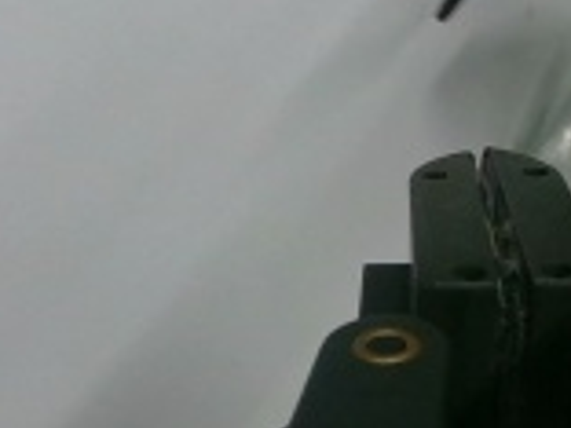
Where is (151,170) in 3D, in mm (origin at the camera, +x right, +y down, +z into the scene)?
(-30, -10, 191)

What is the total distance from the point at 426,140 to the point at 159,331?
0.080 m

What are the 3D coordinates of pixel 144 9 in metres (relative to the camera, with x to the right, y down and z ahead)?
(-0.034, -0.051, 0.209)

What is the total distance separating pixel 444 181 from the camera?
108mm

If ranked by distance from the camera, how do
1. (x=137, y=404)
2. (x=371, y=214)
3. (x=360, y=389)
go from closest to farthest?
(x=360, y=389) → (x=137, y=404) → (x=371, y=214)

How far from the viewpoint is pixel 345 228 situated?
0.189 meters

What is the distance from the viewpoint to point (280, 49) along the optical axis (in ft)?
0.682

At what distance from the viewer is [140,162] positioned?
0.191m

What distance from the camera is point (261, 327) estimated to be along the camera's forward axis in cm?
17.7

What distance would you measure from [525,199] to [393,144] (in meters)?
0.102

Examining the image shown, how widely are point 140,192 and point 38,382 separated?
0.046 metres

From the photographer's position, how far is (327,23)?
213 mm

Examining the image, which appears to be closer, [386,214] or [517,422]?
[517,422]

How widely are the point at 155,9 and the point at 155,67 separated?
0.058 feet

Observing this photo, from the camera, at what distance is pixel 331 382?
0.231 feet

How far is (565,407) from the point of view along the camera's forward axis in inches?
3.21

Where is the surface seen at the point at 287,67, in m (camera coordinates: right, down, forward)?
(0.001, -0.037, 0.206)

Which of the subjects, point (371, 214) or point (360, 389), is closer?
point (360, 389)

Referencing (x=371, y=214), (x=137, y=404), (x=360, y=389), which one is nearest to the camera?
(x=360, y=389)

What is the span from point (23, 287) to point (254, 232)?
4.9 cm

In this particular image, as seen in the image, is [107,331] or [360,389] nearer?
[360,389]

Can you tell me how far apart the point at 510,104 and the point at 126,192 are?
0.101 metres

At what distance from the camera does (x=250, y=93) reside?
0.202 m
